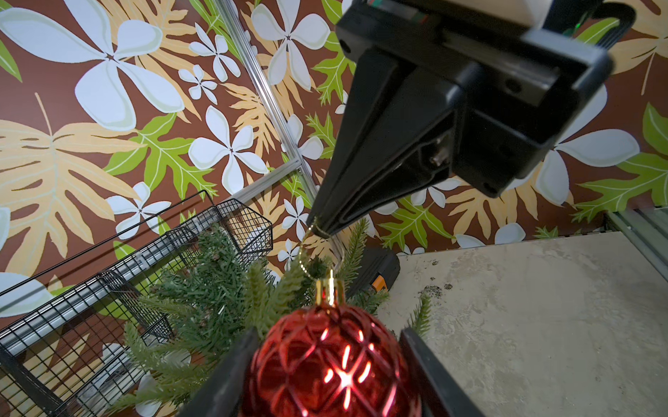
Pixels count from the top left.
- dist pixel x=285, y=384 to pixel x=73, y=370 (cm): 50.1
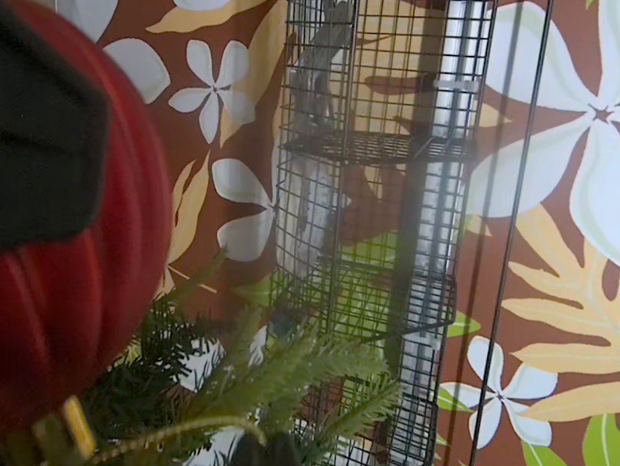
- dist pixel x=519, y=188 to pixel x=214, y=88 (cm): 29.2
